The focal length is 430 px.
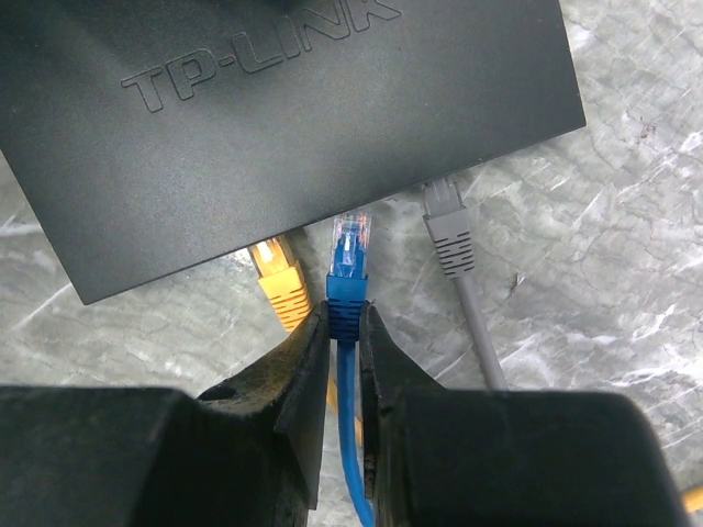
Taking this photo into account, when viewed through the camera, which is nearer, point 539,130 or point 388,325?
point 539,130

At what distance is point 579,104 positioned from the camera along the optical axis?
0.394 feet

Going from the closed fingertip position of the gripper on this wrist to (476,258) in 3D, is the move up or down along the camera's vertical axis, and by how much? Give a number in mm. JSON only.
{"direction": "up", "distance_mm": 19}

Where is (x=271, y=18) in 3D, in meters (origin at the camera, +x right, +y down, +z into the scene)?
(-0.023, -0.064, 0.113)

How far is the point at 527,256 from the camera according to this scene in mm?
155

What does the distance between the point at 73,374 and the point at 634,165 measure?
220 millimetres

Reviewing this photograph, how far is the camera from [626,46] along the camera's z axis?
5.47 inches

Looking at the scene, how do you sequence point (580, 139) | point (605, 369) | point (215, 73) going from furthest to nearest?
point (605, 369), point (580, 139), point (215, 73)

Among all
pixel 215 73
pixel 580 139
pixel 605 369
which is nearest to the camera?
pixel 215 73

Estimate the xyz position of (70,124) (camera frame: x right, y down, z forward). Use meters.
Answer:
(-0.080, -0.038, 0.119)

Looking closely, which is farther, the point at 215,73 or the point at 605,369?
the point at 605,369

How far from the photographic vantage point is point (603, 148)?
0.480 ft

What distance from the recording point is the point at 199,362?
0.164 meters

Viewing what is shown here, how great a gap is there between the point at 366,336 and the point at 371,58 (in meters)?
0.074

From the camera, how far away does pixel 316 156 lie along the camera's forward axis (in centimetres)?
12.3

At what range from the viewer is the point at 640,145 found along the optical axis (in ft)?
0.480

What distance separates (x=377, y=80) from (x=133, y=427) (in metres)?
0.107

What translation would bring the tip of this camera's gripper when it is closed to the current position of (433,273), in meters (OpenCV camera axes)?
(0.032, -0.014, 0.007)

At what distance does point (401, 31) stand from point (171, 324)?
0.126 meters

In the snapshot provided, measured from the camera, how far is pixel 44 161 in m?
0.121

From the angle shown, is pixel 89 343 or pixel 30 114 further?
pixel 89 343

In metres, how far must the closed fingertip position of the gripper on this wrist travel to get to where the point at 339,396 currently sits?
0.029

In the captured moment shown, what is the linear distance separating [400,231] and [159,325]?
9.6cm

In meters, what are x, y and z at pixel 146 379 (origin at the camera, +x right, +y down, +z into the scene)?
(-0.082, 0.046, 0.166)

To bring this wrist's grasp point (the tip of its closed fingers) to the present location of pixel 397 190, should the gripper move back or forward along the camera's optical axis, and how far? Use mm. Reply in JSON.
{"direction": "back", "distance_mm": 22}

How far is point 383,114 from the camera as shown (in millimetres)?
120

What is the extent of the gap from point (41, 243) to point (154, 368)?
0.198 ft
